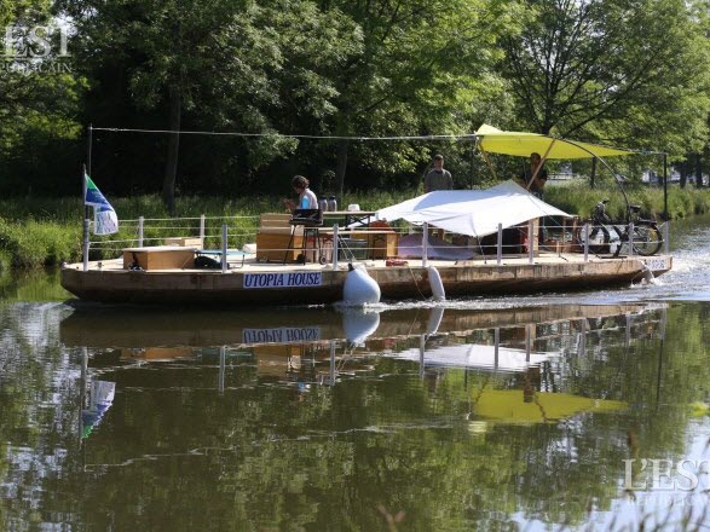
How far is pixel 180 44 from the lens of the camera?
30779mm

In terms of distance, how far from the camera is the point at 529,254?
81.3 ft

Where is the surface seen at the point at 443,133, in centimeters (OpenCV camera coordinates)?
(294, -441, 4179)

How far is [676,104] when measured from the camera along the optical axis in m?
54.5

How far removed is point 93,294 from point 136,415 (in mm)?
7877

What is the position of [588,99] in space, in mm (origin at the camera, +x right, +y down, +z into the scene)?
(10386, -7399, 55858)

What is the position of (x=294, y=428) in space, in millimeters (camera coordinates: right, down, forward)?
(-604, 1624, 12521)

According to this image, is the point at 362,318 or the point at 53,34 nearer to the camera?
the point at 362,318

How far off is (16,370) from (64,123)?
24984 millimetres

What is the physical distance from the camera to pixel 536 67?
2220 inches

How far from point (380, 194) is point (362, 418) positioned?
29.3 metres

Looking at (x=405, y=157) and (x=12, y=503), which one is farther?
(x=405, y=157)

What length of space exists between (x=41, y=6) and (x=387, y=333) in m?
19.9

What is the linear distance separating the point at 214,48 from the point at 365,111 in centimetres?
830

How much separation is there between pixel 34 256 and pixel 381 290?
982 cm

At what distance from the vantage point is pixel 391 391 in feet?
47.8

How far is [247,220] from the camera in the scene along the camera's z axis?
109 feet

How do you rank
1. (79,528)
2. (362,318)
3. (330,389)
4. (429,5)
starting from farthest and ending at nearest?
(429,5), (362,318), (330,389), (79,528)

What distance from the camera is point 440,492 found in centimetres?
1035

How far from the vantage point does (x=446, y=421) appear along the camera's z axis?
1298 cm

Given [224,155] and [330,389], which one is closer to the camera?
[330,389]

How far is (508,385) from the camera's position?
15157 millimetres

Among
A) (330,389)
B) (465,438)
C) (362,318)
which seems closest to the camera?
(465,438)
